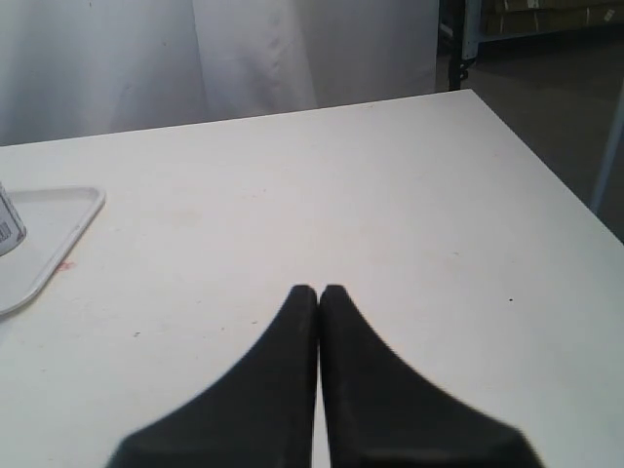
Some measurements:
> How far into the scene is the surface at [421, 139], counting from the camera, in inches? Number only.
23.2
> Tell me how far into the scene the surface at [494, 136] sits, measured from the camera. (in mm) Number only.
579
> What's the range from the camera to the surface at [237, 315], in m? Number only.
0.372
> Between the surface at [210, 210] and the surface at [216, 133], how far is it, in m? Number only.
0.193
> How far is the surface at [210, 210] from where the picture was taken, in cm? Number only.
49.8
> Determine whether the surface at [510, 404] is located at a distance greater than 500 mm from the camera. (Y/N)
N
